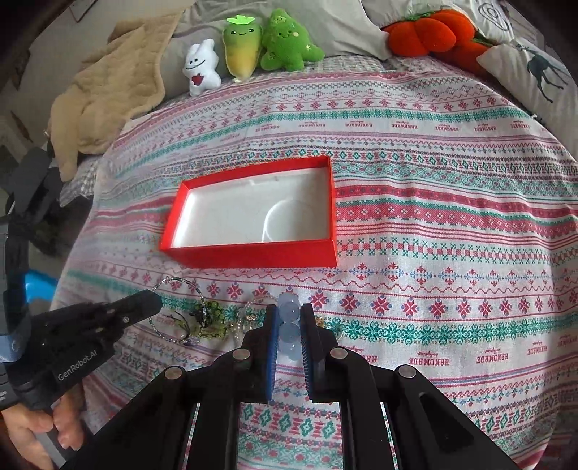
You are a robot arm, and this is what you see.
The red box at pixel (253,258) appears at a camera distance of 8.0 inches.
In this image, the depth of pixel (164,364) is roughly 7.8 inches.
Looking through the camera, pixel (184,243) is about 9.0 inches away.
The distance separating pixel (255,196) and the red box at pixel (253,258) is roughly 2.7 inches.
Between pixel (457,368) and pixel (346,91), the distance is 16.2 inches.
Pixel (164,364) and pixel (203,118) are 17.2 inches apart.
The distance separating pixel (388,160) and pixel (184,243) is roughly 10.4 inches.
